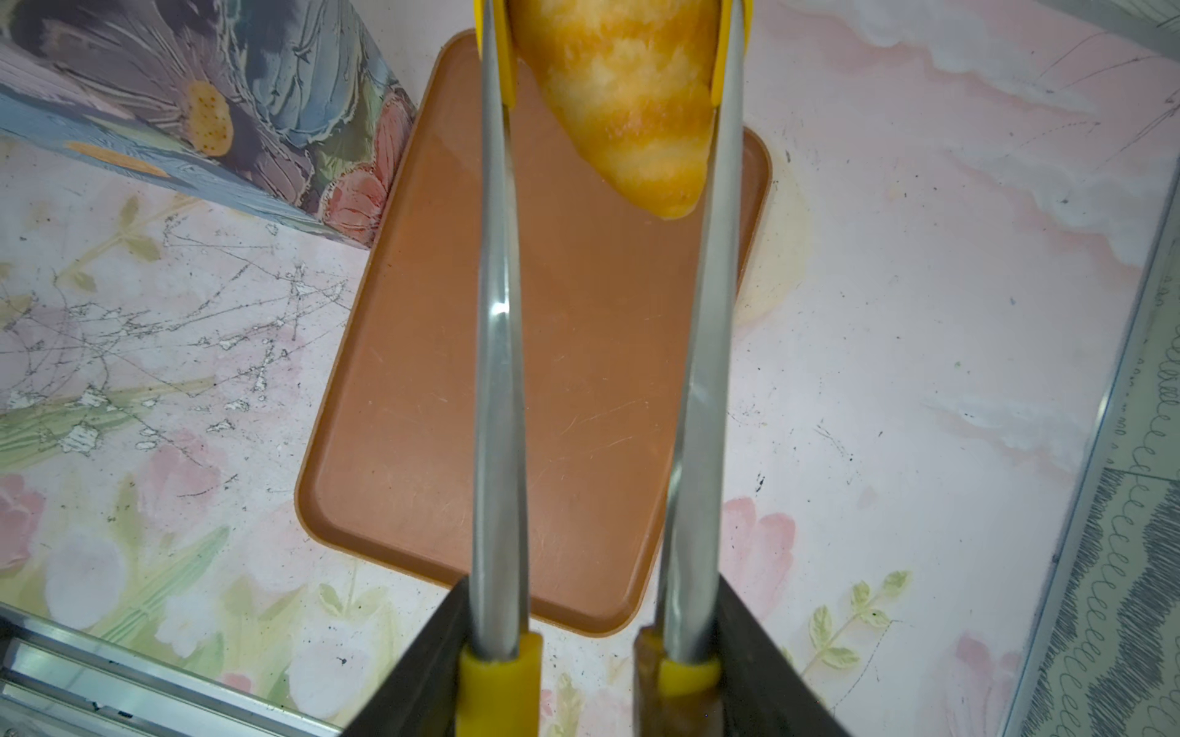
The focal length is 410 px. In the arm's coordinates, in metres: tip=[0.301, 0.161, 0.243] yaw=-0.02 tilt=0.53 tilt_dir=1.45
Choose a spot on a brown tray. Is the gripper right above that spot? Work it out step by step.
Brown tray: pixel (575, 415)
Going straight down, the gripper lands at: (568, 451)
Error right in the image ≈ 0.004 m
Error up in the image ≈ 0.026 m
Image right, in the arm's axes = (cos(yaw), sin(yaw)) = (cos(-0.02), sin(-0.02)) = (1.000, -0.020)
Image up, in the arm's axes = (-sin(yaw), cos(yaw)) = (0.020, 1.000)
Move = error right × image right + error up × image up = 0.004 × (1.000, -0.020) + 0.026 × (0.020, 1.000) = (0.005, 0.026) m
New position = tip + move = (0.301, 0.161) + (0.005, 0.026) = (0.306, 0.187) m
Distance to move = √(0.005² + 0.026²) = 0.026 m
Lined up (within 0.02 m)? 0.026 ≥ 0.02, so no
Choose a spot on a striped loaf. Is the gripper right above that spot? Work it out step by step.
Striped loaf: pixel (630, 96)
Going straight down, the gripper lands at: (568, 451)
Error right in the image ≈ 0.009 m
Error up in the image ≈ 0.110 m
Image right, in the arm's axes = (cos(yaw), sin(yaw)) = (cos(-0.02), sin(-0.02)) = (1.000, -0.020)
Image up, in the arm's axes = (-sin(yaw), cos(yaw)) = (0.020, 1.000)
Move = error right × image right + error up × image up = 0.009 × (1.000, -0.020) + 0.110 × (0.020, 1.000) = (0.011, 0.110) m
New position = tip + move = (0.301, 0.161) + (0.011, 0.110) = (0.312, 0.271) m
Distance to move = √(0.011² + 0.110²) = 0.111 m
Lined up (within 0.02 m)? 0.111 ≥ 0.02, so no
